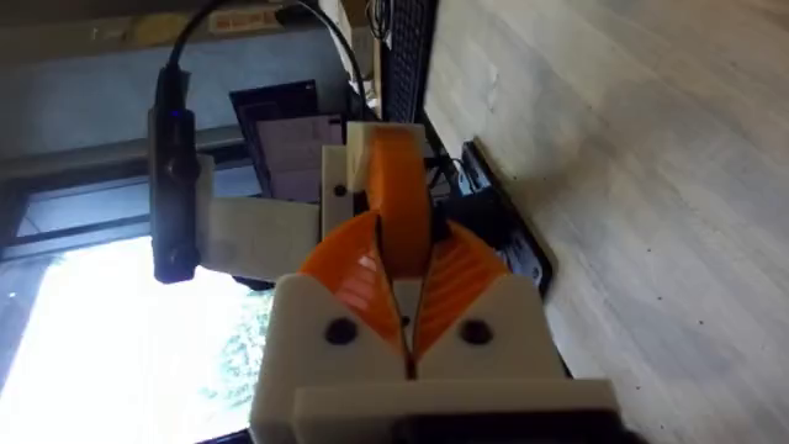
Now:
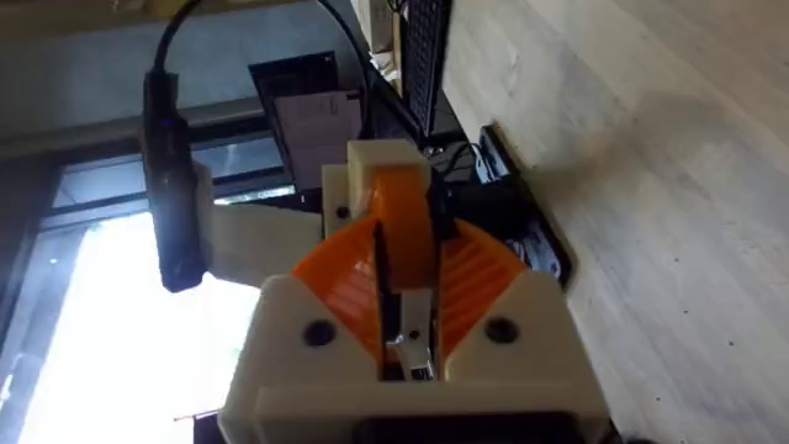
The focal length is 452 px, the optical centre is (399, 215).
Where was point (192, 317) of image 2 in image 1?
[163, 350]
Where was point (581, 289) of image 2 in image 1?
[562, 288]
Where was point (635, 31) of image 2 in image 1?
[604, 45]
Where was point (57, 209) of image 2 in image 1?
[21, 238]
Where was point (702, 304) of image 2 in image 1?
[673, 289]
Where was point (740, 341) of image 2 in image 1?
[708, 319]
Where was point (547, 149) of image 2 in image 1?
[527, 160]
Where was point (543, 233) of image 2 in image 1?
[524, 239]
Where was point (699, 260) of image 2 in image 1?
[669, 248]
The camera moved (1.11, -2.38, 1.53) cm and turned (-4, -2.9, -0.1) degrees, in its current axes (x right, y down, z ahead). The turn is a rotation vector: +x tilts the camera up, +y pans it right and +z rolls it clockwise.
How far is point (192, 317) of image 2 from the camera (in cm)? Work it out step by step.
In image 1: (163, 350)
Lens distortion: small
With the camera's turn undone = (163, 350) rotated by (4, 2.9, 0.1) degrees = (195, 313)
Parallax in y = 313 - 317 = -4 px, too small to triangulate
Depth ≈ 325.6 cm
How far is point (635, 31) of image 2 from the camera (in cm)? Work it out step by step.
In image 1: (604, 45)
Lens distortion: small
With the camera's turn undone = (604, 45) rotated by (4, 2.9, 0.1) degrees = (639, 3)
Parallax in y = 3 - 31 = -28 px
Pixels from centre = 3 - 215 = -212 px
Depth = (focal length * move down - pixels from centre * move ahead) / parallax = (452 * (-2.38) - (-212) * 1.53) / (-28) = (-1075.76 - (-324.36)) / (-28) = -751.4 / (-28) = 26.8 cm
